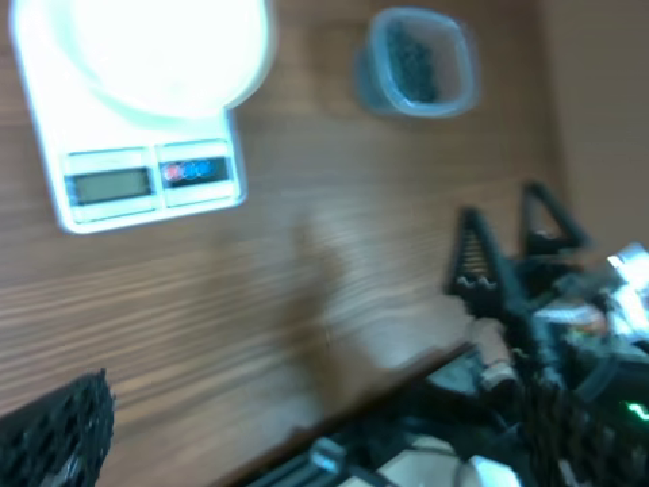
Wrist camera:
distance from camera to point <264, 221>	455 mm
distance point <264, 221> to point <0, 332>	239 mm
sensor-to-point <0, 332> distance	320 mm
point <549, 272> distance to camera	387 mm
line length point <549, 272> to point <592, 302>	56 mm
